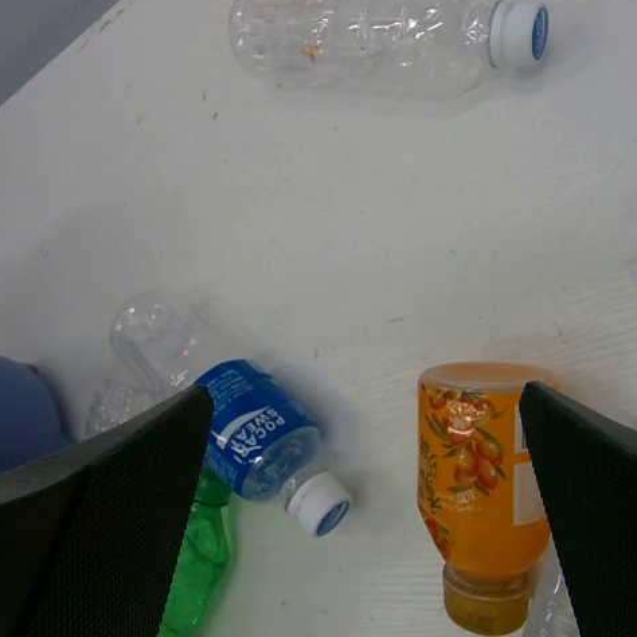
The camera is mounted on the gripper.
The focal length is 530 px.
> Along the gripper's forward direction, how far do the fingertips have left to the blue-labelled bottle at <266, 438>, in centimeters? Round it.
6 centimeters ahead.
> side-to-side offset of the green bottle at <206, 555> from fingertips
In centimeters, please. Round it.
Something like 11 centimeters left.
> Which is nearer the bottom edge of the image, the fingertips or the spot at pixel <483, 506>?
The spot at pixel <483, 506> is closer to the bottom edge than the fingertips.
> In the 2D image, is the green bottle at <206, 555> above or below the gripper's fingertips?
In the 2D image, the green bottle at <206, 555> is below the gripper's fingertips.
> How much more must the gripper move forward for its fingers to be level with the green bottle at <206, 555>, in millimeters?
25 millimeters.
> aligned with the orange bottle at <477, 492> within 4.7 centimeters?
nope
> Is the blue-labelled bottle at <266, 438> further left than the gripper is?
yep
